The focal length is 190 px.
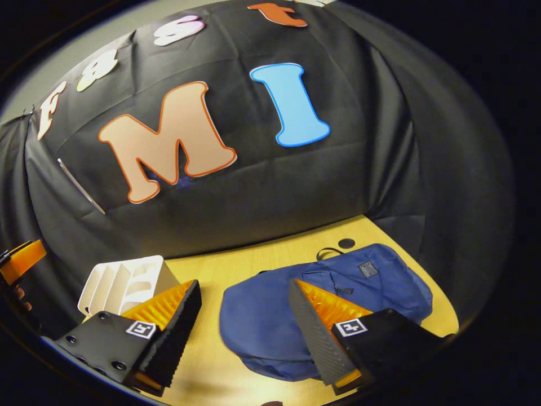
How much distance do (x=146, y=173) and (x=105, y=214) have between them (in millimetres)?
316

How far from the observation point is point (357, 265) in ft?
1.260

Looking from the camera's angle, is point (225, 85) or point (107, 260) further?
point (107, 260)

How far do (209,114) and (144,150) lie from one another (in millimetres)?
215

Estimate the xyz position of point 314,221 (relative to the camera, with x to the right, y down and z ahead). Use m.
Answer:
(0.158, 0.075, 0.624)

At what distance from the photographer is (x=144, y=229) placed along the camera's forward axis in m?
0.534

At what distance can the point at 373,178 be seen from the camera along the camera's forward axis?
55.2cm

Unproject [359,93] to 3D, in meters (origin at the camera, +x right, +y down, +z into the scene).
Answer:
(0.297, -0.387, 0.418)

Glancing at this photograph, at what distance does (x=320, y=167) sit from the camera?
20.38 inches

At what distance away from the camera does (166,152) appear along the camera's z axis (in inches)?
15.71

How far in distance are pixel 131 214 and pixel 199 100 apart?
490mm

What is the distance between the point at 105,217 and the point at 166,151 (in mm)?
441

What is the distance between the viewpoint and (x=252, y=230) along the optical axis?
0.602 m

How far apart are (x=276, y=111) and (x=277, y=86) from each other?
0.087 m

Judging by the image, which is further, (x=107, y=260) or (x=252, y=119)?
(x=107, y=260)

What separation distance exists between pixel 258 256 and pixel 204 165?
0.382 m

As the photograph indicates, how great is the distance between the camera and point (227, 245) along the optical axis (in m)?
0.630

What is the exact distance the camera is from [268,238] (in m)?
0.637

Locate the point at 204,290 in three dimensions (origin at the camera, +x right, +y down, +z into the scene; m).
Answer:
(-0.196, 0.308, 0.467)

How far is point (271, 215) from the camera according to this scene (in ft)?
1.886

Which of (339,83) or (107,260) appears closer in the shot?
(339,83)
